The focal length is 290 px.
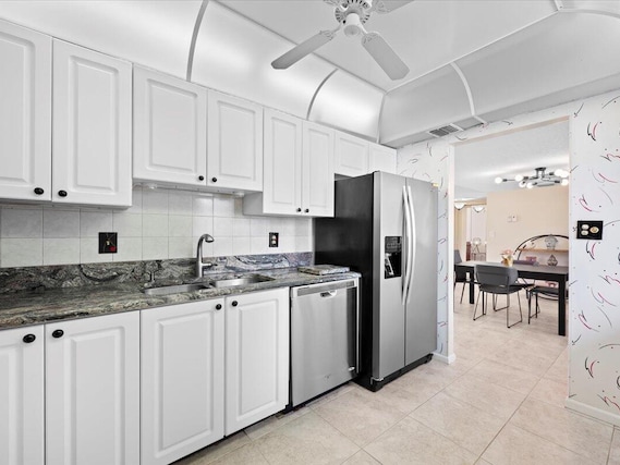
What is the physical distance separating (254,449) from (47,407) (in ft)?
3.39

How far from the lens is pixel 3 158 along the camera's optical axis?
1.35m

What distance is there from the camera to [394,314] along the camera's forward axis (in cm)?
242

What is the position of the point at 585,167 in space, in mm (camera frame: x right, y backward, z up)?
(1954, -1995, 462)

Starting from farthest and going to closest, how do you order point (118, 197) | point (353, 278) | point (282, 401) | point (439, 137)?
point (439, 137) → point (353, 278) → point (282, 401) → point (118, 197)

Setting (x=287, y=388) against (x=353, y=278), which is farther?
(x=353, y=278)

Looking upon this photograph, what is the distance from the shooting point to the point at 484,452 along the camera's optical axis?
5.37 ft

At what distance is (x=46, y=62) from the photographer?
1.42 metres

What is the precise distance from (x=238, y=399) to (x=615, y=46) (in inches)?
121

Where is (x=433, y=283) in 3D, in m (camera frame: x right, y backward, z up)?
(1.19, -2.78, -0.49)

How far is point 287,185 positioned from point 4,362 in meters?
1.73

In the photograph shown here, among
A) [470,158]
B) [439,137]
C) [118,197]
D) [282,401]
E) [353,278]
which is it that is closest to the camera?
[118,197]

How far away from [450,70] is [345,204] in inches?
53.8

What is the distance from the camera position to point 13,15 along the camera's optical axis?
144cm

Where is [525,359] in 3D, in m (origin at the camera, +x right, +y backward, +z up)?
(2.15, -2.83, -1.27)

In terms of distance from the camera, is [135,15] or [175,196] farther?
[175,196]

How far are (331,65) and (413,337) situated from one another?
7.92ft

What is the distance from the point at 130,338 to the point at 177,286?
614mm

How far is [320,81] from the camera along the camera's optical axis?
2.45 metres

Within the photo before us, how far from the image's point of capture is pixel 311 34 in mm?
2008

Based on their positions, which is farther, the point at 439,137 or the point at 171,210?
the point at 439,137

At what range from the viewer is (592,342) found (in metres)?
1.96

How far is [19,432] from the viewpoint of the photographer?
119cm
